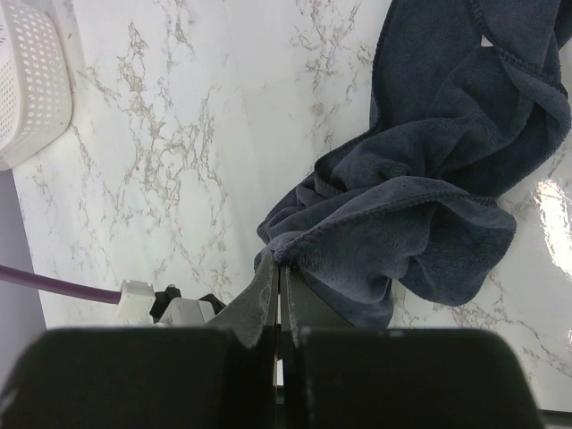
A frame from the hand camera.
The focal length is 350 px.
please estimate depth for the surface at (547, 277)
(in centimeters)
Approximately 25.5 centimeters.

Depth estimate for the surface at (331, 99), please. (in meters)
I'd estimate 0.326 meters.

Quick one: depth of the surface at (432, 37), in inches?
That's 10.7 inches.

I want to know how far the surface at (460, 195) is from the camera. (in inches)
Somewhere near 8.2 inches.

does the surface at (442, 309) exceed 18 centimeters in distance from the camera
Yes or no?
Yes

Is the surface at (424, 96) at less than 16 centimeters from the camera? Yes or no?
No

